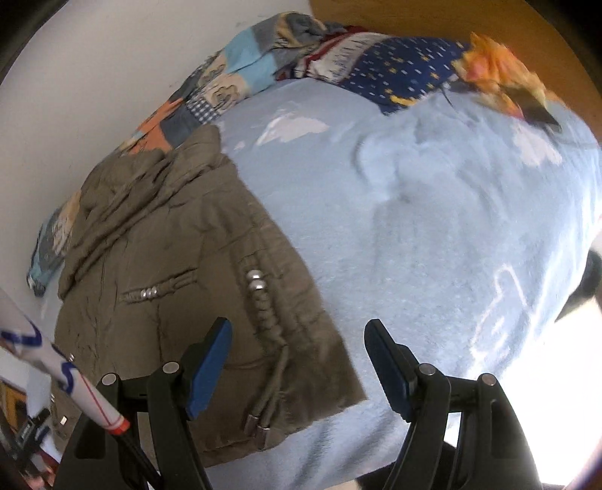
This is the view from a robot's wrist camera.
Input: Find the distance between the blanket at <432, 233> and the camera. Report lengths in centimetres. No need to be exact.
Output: I'd estimate 17 centimetres.
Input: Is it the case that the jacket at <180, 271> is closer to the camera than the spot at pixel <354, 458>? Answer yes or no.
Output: no
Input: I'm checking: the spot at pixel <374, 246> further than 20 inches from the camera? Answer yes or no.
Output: no
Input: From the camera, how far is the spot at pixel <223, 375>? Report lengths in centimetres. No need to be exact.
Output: The depth is 14 centimetres.
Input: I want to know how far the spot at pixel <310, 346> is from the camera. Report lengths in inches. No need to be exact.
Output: Somewhere near 5 inches.
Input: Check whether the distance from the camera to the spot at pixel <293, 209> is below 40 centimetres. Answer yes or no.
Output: yes
